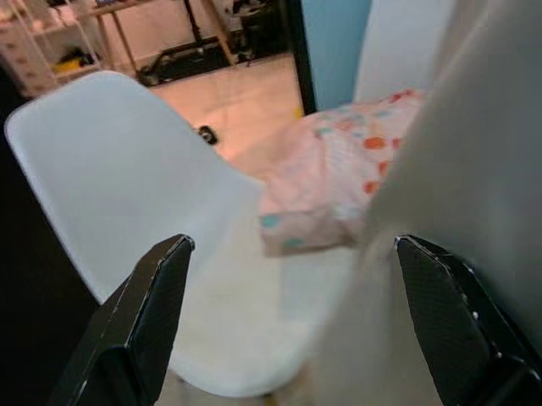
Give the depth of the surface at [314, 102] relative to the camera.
88.6cm
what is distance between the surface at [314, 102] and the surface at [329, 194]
39.3cm
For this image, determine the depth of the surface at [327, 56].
84.4cm
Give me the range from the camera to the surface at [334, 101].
89.2cm
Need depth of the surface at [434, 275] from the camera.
8.6cm
